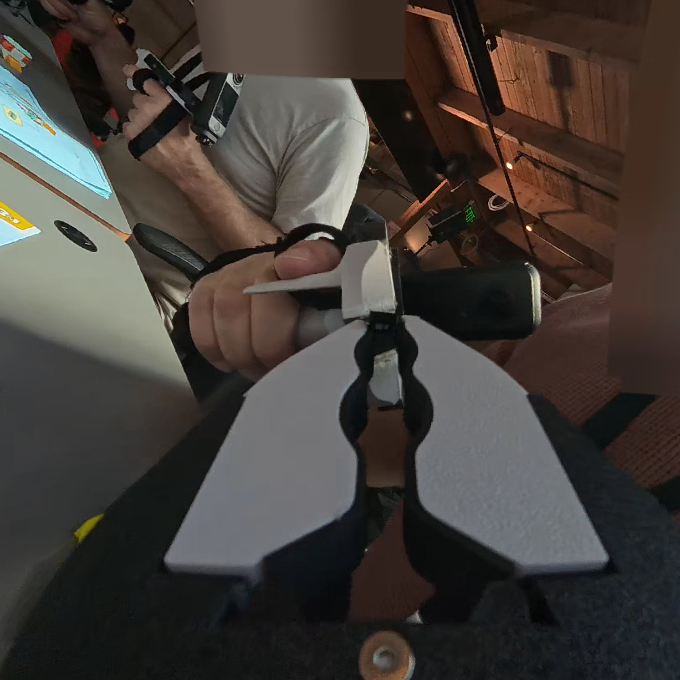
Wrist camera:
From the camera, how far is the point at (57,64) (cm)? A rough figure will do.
108cm.
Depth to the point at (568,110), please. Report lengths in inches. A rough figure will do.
157in.
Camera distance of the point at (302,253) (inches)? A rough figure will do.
8in.
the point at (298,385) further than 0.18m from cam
No.
